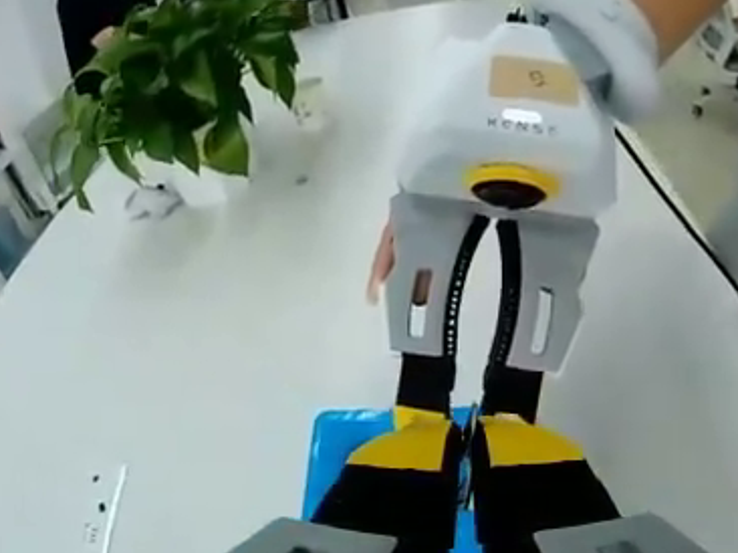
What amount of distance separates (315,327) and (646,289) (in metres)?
0.308

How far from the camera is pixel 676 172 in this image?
145.2cm

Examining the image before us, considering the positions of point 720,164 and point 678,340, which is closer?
point 678,340

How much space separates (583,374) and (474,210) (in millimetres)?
204

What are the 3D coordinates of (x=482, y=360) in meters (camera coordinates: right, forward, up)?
(0.089, 0.329, -0.069)

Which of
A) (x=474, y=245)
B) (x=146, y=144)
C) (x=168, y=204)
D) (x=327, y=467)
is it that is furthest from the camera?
(x=168, y=204)

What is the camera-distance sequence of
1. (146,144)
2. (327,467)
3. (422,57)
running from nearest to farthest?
1. (327,467)
2. (146,144)
3. (422,57)

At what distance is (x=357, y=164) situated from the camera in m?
0.593

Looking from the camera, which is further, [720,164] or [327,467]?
[720,164]

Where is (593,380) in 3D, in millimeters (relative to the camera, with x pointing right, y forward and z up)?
(166, 285, -84)

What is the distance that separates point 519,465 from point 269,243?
46.7 cm

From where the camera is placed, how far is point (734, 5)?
1079 millimetres

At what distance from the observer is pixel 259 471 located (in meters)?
0.309

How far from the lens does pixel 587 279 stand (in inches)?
13.80

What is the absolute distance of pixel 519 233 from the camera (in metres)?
0.162

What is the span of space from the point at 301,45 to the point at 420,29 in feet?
1.381

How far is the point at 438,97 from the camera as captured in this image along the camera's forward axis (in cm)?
10.8

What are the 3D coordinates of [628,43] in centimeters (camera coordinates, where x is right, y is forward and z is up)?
(7.6, 9.6, 7.0)

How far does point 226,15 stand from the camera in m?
0.434

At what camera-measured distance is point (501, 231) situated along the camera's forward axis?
0.561 feet

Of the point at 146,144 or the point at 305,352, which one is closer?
the point at 305,352

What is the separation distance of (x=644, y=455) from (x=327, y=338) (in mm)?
280

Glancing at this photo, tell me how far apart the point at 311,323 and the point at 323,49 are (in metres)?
1.050
